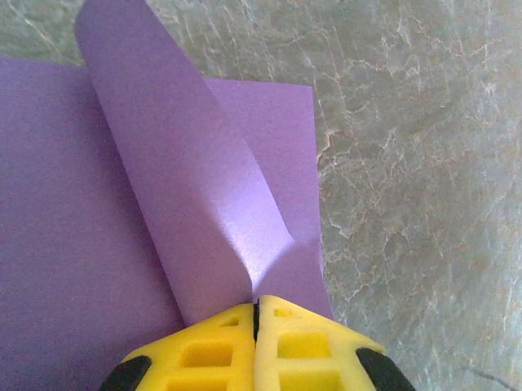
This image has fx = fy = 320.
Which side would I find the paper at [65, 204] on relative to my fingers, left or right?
Left
